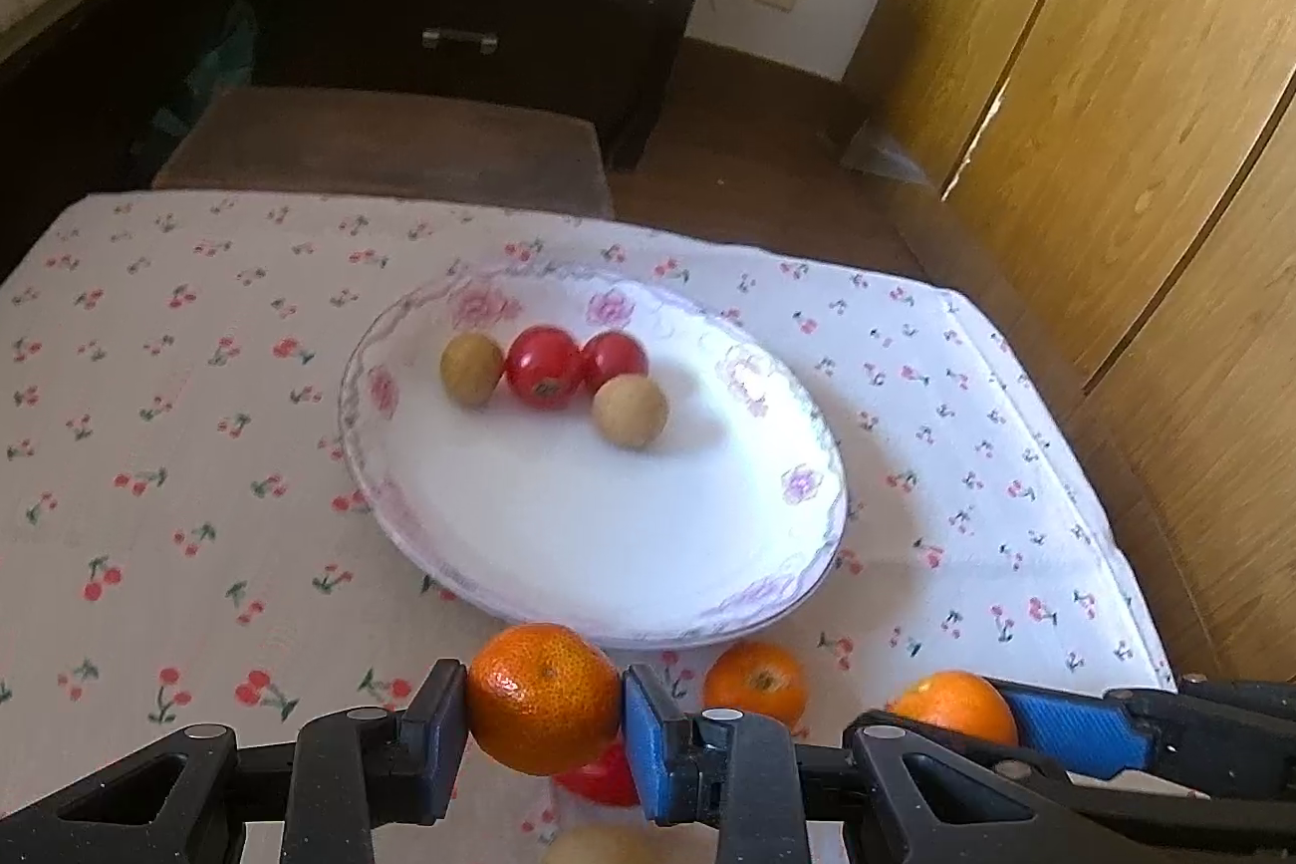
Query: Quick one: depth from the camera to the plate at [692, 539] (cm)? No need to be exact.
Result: roughly 27 centimeters
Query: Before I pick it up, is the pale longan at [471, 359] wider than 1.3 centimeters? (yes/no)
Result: yes
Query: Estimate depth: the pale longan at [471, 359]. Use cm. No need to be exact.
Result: roughly 28 centimeters
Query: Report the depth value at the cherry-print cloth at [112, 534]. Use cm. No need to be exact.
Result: roughly 22 centimeters
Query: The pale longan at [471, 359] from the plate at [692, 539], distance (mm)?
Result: roughly 106 millimeters
